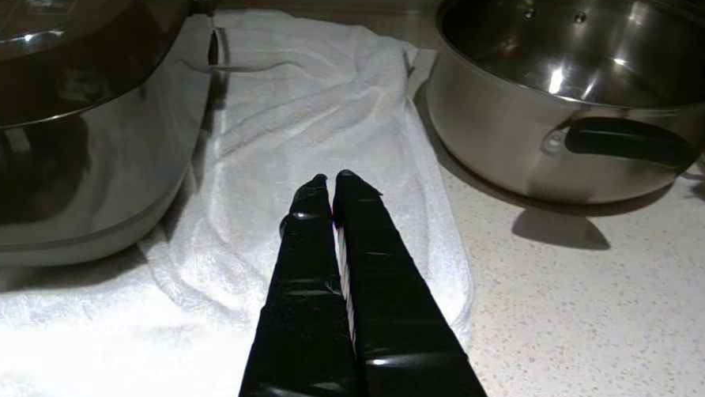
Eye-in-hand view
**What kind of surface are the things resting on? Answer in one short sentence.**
They are on a pale, speckled countertop, part of which is covered by a white cloth.

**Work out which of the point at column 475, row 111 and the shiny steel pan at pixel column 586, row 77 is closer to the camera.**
The point at column 475, row 111.

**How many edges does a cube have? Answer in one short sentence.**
A cube has 12 edges.

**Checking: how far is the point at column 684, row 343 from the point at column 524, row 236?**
132mm.

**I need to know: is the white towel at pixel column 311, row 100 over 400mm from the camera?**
Yes.

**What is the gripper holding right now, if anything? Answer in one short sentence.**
The gripper isn't holding anything.

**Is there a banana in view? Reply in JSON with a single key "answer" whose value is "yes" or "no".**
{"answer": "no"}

